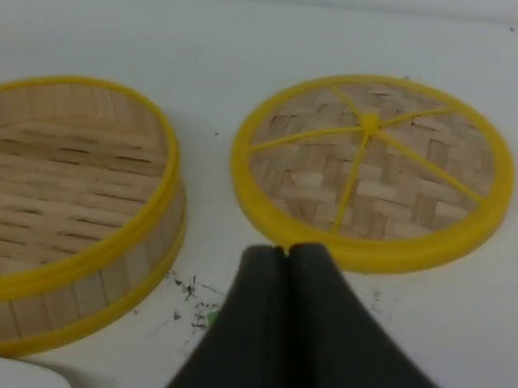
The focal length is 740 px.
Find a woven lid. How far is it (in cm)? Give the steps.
Pixel: (372, 164)
Edges: (234, 173), (511, 173)
Apparent size = 511 - 234 = 277 px
Physical size ≈ 20.6 cm
Distance from the camera = focal length × physical size / apparent size = 740 × 20.6 / 277 = 55.0 cm
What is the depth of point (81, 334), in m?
0.468
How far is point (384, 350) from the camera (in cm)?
8.4
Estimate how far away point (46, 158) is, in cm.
57.8
